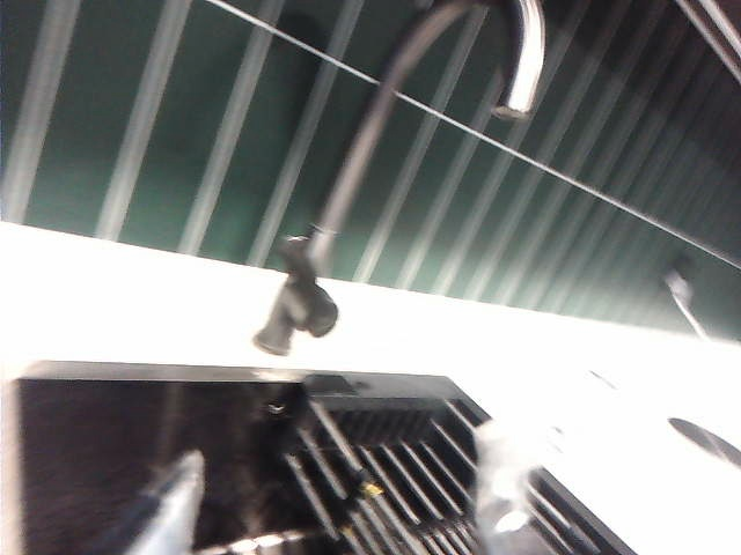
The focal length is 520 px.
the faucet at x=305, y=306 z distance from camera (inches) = 18.8
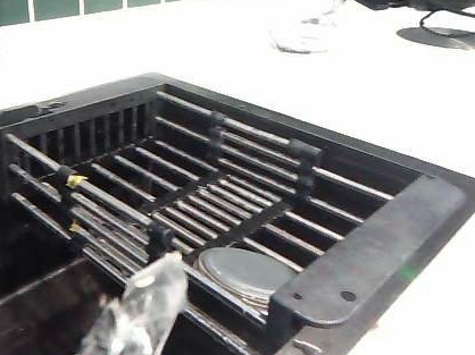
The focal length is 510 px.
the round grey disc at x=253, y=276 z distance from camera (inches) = 14.7
